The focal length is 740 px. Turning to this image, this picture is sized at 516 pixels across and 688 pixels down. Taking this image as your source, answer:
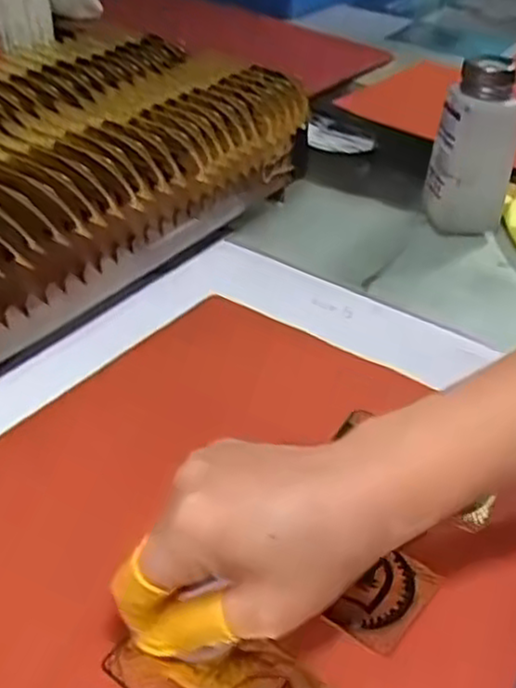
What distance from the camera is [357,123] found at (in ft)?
2.375

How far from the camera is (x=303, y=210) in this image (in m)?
0.617

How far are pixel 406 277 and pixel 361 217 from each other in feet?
0.333

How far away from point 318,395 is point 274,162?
24.4cm

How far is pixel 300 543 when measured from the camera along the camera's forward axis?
250mm

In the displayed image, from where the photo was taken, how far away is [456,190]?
1.865 ft

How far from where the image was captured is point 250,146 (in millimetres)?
524

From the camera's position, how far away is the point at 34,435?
1.286 ft

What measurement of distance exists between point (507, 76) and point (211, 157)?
22.6 cm

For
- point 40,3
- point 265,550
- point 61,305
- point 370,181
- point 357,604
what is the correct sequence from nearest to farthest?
point 265,550 < point 357,604 < point 61,305 < point 370,181 < point 40,3

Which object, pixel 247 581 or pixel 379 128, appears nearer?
pixel 247 581

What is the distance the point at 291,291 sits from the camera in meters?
0.510

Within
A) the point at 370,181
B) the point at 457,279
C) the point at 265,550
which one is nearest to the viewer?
the point at 265,550

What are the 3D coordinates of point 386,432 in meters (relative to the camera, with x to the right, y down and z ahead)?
(0.049, 0.034, 0.278)

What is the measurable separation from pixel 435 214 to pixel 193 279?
0.206 meters

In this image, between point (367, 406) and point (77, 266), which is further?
point (77, 266)

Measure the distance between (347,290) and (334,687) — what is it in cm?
29.0

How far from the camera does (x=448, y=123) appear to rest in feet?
1.807

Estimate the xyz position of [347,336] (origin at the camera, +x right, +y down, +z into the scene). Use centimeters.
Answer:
(5.8, -0.5, 47.4)

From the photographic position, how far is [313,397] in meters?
0.399

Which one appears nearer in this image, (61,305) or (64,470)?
(64,470)

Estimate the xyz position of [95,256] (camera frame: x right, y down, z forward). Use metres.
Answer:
(-0.096, -0.052, 0.452)

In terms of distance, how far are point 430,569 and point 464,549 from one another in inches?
0.84
